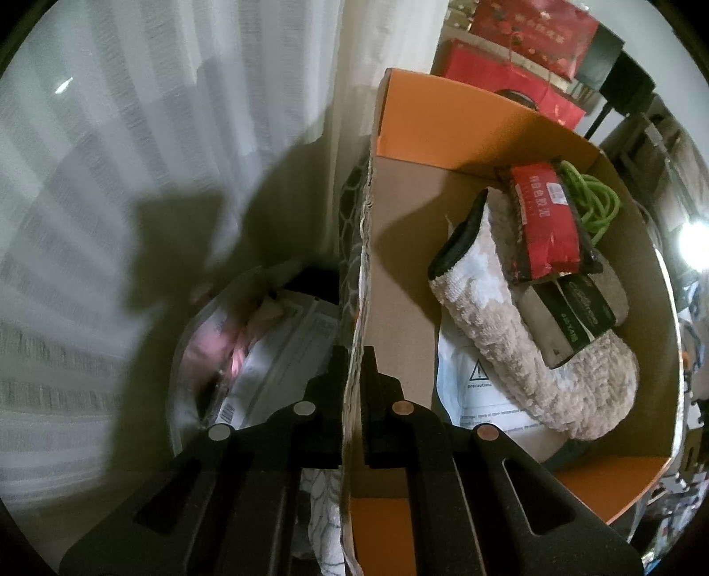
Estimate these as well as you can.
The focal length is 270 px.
How much farther point (520, 198) is than the red packet @ (547, 222) from the camera: 25 millimetres.
From the look of it, the beige slipper @ (509, 319) is 139 millimetres from the camera.
The distance from the camera to point (338, 164) minus the distance to the dark green packet @ (584, 310) comes out to 167 millimetres.
Along the camera's viewing axis, point (397, 500) is 127 millimetres out.
Between point (526, 335) and point (387, 282), the object deeper in the scene is point (387, 282).
Comparing point (544, 156) and point (356, 485), the smaller distance from the camera belongs to point (356, 485).
